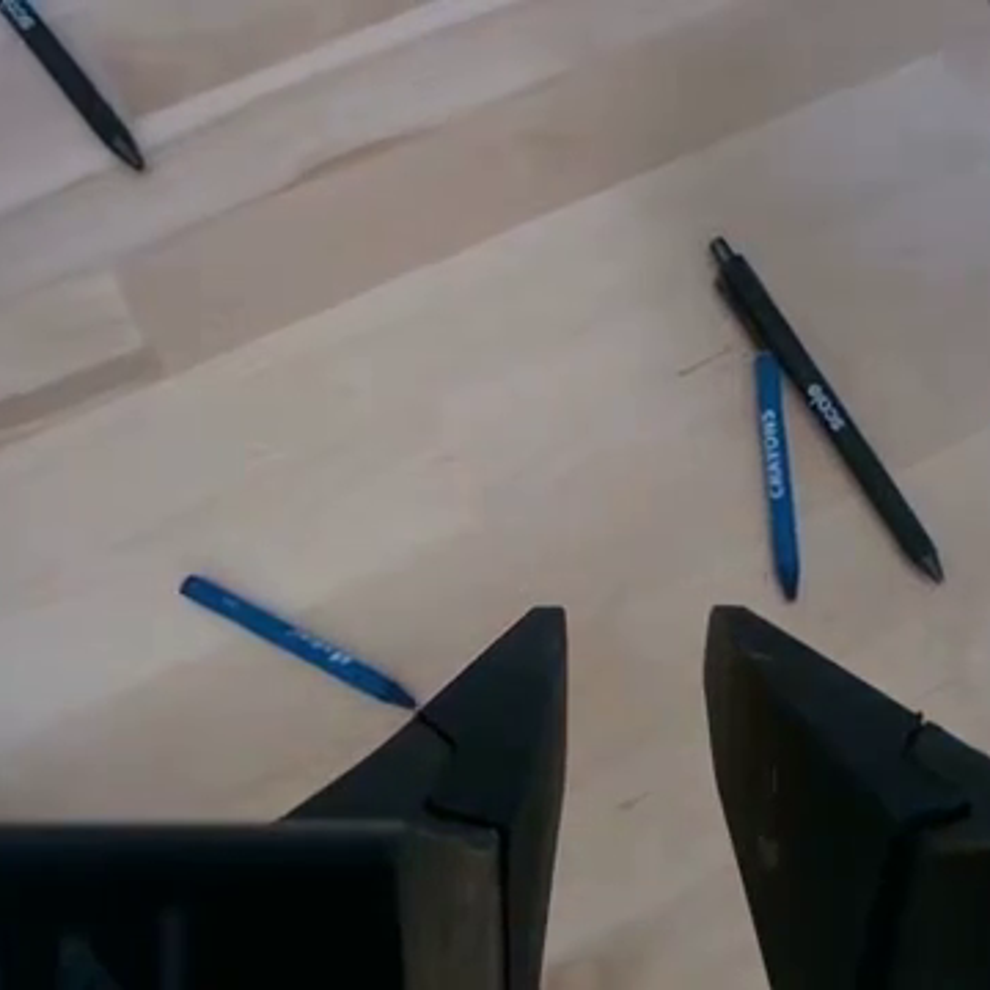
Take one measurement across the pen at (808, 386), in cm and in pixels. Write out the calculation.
Real span ≈ 14.7 cm
Endpoints: (712, 244), (939, 582)
Apparent span = √((939 − 712)² + (582 − 244)²) = 407 px
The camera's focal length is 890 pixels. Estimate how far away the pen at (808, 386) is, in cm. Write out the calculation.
Distance from the camera = focal length × real span ÷ apparent span = 890 × 14.7 ÷ 407 = 32.1 cm
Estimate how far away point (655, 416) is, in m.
0.32
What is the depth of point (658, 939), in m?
0.30
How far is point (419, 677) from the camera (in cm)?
30.3
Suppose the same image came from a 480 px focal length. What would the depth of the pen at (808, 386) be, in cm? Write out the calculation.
Distance from the camera = focal length × real span ÷ apparent span = 480 × 14.7 ÷ 407 = 17.3 cm
